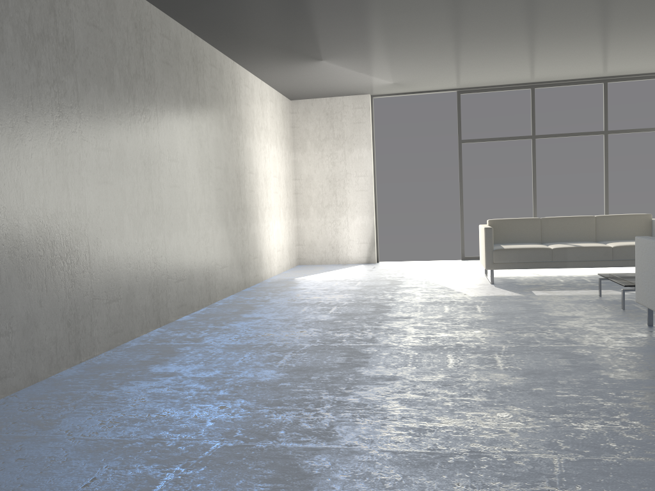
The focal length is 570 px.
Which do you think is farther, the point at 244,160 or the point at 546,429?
the point at 244,160

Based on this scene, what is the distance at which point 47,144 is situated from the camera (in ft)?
10.4

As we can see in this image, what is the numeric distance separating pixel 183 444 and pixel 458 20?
4.42 metres

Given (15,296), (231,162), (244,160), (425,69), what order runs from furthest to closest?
(425,69) > (244,160) > (231,162) > (15,296)

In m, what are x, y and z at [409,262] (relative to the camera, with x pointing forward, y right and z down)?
(8.43, 1.22, 0.25)

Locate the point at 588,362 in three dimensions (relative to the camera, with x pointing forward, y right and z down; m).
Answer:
(2.97, 1.37, 0.62)

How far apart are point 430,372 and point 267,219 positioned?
15.0ft

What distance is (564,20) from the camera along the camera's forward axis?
207 inches

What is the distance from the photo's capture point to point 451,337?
3.65 metres

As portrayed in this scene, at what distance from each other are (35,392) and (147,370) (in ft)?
1.86

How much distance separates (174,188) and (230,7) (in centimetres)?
153

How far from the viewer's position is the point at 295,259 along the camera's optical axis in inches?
336

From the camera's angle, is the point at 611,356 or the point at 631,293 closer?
the point at 611,356

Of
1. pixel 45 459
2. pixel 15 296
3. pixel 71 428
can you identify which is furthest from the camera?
pixel 15 296

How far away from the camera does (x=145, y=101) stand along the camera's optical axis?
426cm

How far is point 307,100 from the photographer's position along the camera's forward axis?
8501 millimetres

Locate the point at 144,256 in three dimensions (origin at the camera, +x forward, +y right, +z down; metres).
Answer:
(4.18, -1.35, 0.08)

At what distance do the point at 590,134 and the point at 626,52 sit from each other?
1.58 meters

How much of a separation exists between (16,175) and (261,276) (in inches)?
163

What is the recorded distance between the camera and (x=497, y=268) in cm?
586

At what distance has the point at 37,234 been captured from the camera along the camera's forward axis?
3072mm

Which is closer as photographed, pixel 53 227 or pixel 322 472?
pixel 322 472

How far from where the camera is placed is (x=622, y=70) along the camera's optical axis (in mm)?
7428
